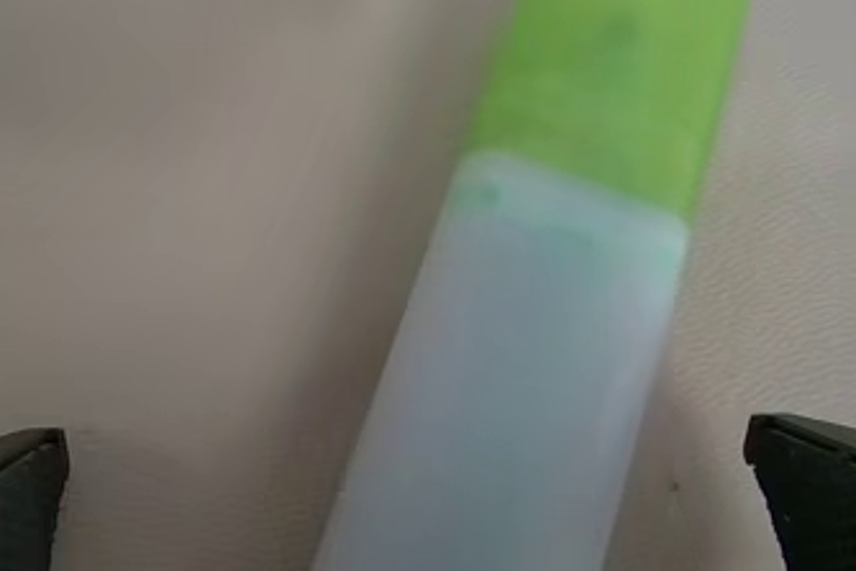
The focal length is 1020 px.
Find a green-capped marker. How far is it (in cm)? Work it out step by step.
Position in the image: (490, 498)
Edges: (359, 436), (615, 507)
Size in pixels = sqrt((615 - 359)**2 + (507 - 436)**2) = 266 px
Actual size ~ 2.4 cm
Depth = focal length * actual size / size in pixels = 1020 * 2.4 / 266 = 9.2 cm
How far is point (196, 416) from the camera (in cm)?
10.2
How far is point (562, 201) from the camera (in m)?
0.10
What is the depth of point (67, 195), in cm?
10.8
